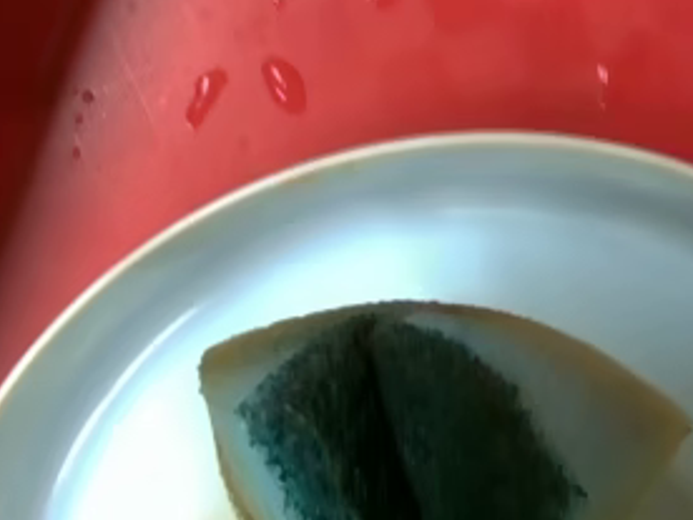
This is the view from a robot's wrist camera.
Q1. Camera-to-surface at <48, 498> range?
A: 22.8 cm
B: 14.5 cm
A1. B

Q2. So how far away from us is the surface at <199, 139> in this picture?
A: 14.2 cm
B: 49.6 cm
C: 92.7 cm
D: 26.5 cm
A2. A

Q3. Depth estimate for the surface at <340, 362>, please.
A: 8.8 cm
B: 1.8 cm
C: 3.1 cm
D: 5.2 cm
A3. A

Q4. What's the difference between how far the surface at <274, 154> is and how far the surface at <483, 393> is from the camera?
A: 2.8 cm
B: 1.4 cm
C: 5.6 cm
A4. C

Q5. Estimate depth: the surface at <370, 430>.
A: 8.4 cm
B: 4.1 cm
A5. A

Q6. I want to know how far the surface at <508, 352> is from the camera.
A: 8.9 cm
B: 12.9 cm
A6. A

Q7. Quick check: how far is the surface at <340, 362> from the surface at <274, 154>?
A: 1.8 cm
B: 6.2 cm
C: 11.6 cm
D: 3.3 cm
A7. B

